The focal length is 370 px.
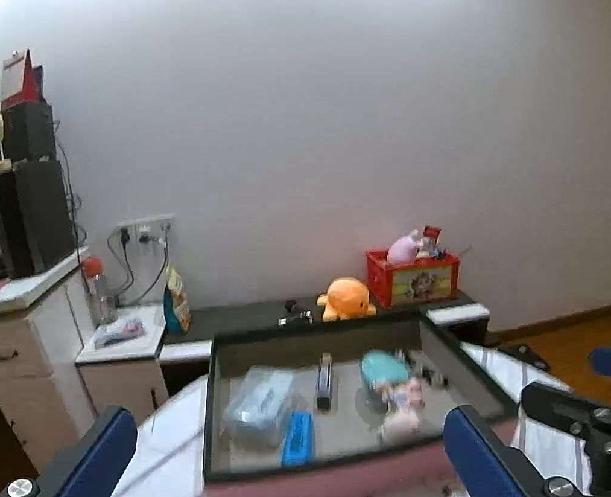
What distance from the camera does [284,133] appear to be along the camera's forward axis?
1.35 m

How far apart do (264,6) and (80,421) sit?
1.61 m

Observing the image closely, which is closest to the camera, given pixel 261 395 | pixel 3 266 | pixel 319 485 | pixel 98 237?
pixel 319 485

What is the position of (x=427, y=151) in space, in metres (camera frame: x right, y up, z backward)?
(0.507, 0.411, -1.458)

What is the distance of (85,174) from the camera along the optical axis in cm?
123.9

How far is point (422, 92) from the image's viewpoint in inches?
54.78

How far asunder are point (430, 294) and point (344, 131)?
70.3 cm

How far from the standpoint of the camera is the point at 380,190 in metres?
1.47

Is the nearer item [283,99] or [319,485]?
[319,485]

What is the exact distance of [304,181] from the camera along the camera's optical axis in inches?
55.31

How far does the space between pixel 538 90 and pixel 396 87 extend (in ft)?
2.67

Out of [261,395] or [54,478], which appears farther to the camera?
[261,395]

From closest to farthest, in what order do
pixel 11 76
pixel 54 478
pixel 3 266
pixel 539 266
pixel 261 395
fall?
1. pixel 54 478
2. pixel 261 395
3. pixel 11 76
4. pixel 3 266
5. pixel 539 266

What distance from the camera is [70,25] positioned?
1.07 metres

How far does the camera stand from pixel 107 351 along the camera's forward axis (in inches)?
42.16

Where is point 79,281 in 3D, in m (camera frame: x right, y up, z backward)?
(-0.812, -0.095, -1.163)

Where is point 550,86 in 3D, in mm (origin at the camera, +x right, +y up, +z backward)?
(1248, 875, -1473)

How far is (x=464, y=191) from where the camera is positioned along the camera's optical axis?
5.017ft

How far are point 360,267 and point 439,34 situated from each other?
3.573 feet

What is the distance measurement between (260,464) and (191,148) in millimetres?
1209

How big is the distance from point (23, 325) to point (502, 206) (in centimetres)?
192.7

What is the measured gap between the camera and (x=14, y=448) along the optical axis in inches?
41.72

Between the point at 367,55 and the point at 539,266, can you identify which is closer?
the point at 367,55
